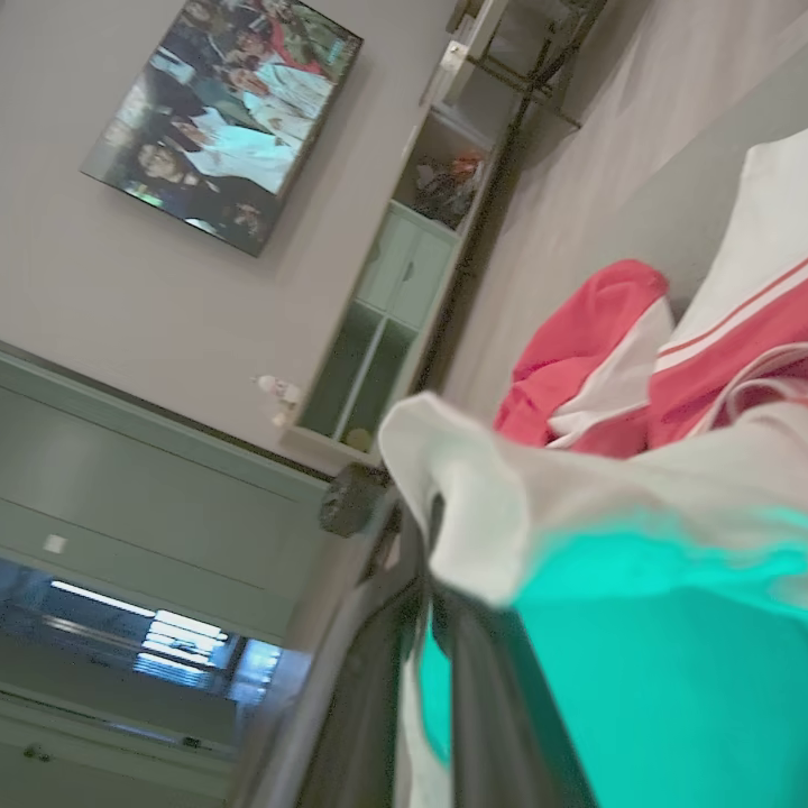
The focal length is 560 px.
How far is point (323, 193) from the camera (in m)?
2.428
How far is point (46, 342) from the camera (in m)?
2.138
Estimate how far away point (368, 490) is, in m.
2.068
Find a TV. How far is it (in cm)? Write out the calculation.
Pixel: (211, 132)
Opposite edges: (145, 64), (312, 146)
Span in the image = √((312 − 145)² + (146 − 64)²) = 186 px
True span ≈ 74.0 cm
Depth = focal length × true span ÷ span in the image = 560 × 74.0 ÷ 186 = 222.8 cm
